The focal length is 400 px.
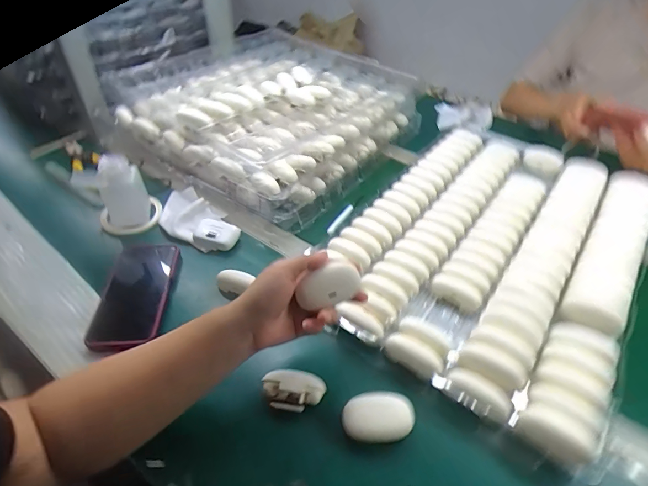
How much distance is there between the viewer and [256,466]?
38.2 centimetres

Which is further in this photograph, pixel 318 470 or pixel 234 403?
pixel 234 403

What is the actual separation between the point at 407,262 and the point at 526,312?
0.16 meters

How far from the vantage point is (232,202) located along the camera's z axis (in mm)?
635

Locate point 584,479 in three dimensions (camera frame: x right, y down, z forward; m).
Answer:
(0.241, 0.219, 0.372)

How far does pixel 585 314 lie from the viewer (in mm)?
500

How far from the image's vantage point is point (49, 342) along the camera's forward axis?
0.47 m

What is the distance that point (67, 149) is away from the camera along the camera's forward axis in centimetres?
75.4

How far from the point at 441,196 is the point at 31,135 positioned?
32.85 inches

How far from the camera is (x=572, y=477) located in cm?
37.7

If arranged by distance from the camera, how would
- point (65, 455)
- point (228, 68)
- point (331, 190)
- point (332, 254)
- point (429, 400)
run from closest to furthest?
1. point (65, 455)
2. point (429, 400)
3. point (332, 254)
4. point (331, 190)
5. point (228, 68)

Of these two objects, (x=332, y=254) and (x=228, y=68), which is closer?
(x=332, y=254)

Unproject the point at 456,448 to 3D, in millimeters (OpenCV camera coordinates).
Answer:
(135, 209, 409)

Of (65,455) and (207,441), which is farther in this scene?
(207,441)

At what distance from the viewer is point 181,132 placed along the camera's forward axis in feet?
2.25

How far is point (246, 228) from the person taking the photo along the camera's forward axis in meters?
0.63

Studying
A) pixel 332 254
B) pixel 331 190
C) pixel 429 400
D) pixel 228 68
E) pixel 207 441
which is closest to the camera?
pixel 207 441

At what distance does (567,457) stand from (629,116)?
0.56m

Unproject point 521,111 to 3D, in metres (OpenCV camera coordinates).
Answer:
(0.464, -0.309, 0.940)

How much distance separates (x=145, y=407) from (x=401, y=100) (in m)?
0.70

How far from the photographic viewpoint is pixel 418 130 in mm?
849

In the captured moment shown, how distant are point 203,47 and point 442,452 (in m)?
0.89

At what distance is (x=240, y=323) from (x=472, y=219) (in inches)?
16.86
